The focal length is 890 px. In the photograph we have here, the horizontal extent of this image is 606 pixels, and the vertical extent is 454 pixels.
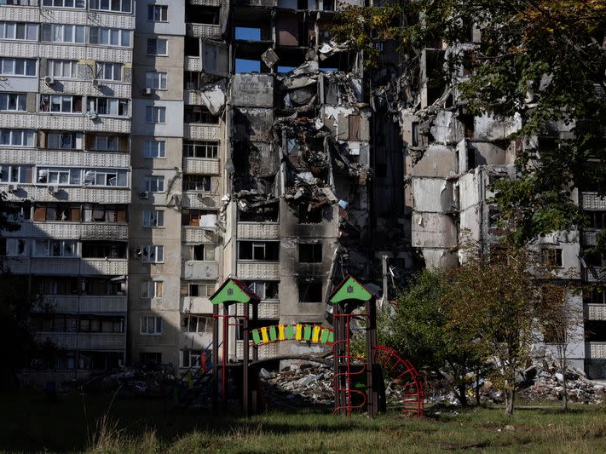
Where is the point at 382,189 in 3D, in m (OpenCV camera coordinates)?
(6.73, -3.18, 75.74)

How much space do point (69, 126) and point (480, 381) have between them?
35349mm

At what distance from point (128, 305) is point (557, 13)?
53259 mm

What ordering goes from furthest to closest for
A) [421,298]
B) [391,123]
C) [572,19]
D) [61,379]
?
1. [391,123]
2. [61,379]
3. [421,298]
4. [572,19]

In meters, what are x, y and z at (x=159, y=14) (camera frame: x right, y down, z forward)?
(-11.55, -17.19, 71.85)

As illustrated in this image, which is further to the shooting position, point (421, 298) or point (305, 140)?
point (305, 140)

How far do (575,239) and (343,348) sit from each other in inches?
1439

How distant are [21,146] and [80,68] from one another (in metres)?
7.44

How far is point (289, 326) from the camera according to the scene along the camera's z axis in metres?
33.0

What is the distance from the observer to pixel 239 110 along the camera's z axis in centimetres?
6940

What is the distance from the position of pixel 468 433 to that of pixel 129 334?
45764mm

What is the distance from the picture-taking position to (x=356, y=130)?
70.4 m

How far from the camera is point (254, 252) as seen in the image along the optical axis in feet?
213

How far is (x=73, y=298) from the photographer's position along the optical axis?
215 feet

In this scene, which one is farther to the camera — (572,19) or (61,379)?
(61,379)

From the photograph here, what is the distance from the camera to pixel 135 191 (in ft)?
227

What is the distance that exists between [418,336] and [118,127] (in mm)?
33281

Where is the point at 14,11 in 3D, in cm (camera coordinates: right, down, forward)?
(-2198, -1645, 6789)

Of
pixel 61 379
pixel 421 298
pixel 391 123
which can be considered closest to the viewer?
pixel 421 298

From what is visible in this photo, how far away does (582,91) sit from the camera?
19.8 m

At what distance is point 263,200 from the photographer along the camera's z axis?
66.0 metres

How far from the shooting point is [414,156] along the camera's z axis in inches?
2766

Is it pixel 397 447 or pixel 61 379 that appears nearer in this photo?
pixel 397 447
